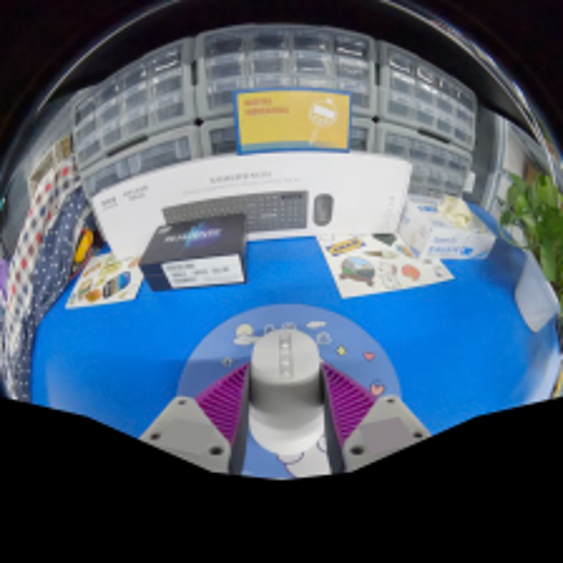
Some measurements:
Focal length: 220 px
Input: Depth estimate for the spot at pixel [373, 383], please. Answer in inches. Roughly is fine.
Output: 7 inches.
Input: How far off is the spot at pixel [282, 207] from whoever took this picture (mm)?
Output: 306 millimeters.
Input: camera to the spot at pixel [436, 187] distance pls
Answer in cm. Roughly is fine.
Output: 35 centimeters.
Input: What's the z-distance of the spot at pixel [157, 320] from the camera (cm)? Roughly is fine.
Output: 24 centimeters.
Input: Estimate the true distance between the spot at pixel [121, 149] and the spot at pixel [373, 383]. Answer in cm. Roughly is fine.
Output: 50 centimeters.
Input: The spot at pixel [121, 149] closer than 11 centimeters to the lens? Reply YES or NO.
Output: NO.
